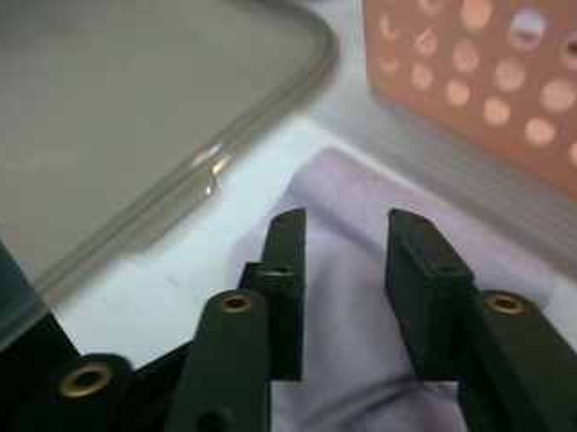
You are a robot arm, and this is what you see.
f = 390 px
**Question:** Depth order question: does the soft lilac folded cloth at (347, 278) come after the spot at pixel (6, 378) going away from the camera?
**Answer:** No

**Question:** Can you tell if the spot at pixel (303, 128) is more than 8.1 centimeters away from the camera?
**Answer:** Yes

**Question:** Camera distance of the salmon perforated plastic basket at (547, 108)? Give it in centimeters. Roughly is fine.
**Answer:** 11

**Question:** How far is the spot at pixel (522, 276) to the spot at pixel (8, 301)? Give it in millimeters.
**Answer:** 169

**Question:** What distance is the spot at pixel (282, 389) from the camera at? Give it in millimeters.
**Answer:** 95

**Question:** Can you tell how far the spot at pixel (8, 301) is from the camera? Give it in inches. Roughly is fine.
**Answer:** 6

